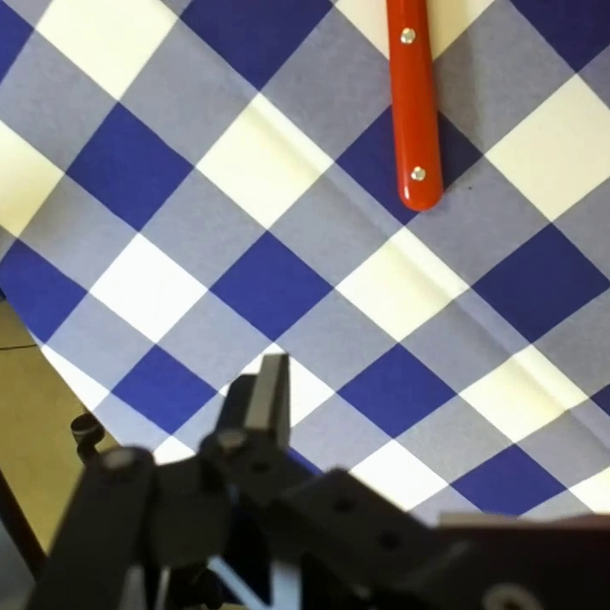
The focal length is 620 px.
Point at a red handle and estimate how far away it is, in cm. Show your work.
Pixel: (413, 45)
Edges: (392, 106), (434, 103)
Size in pixels = √((434 − 392)² + (106 − 103)²) = 42 px
Actual size ≈ 1.6 cm
Distance from the camera = focal length × actual size ÷ size in pixels = 620 × 1.6 ÷ 42 = 23.6 cm
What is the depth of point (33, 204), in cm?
28.4
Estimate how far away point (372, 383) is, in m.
0.31
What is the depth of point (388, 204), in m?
0.27
